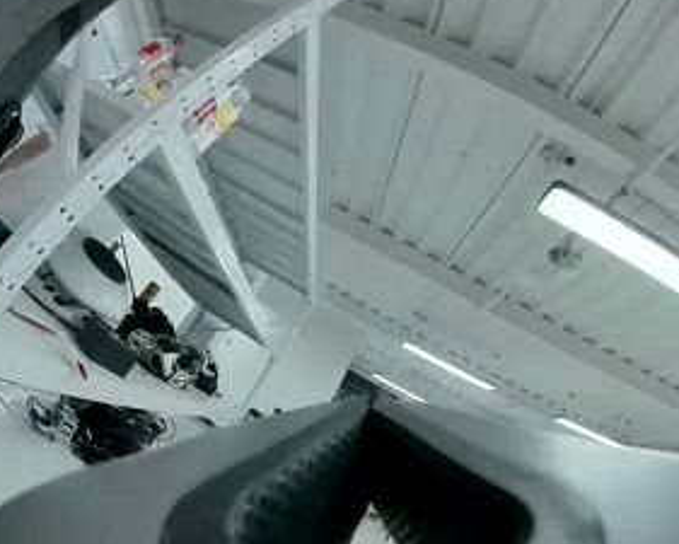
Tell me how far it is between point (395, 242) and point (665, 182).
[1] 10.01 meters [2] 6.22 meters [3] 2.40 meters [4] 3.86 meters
3

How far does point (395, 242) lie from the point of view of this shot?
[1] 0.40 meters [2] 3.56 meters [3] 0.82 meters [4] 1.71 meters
2

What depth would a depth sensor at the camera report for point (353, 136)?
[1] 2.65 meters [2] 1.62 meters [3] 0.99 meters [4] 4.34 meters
1

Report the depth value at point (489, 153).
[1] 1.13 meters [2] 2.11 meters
2

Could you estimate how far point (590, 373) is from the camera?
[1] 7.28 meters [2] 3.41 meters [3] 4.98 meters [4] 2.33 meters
2

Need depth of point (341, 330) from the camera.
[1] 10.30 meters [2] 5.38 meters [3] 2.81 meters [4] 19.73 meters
2

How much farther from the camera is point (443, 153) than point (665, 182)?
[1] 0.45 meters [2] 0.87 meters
2

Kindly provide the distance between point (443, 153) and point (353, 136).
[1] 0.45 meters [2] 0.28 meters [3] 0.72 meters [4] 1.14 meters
3

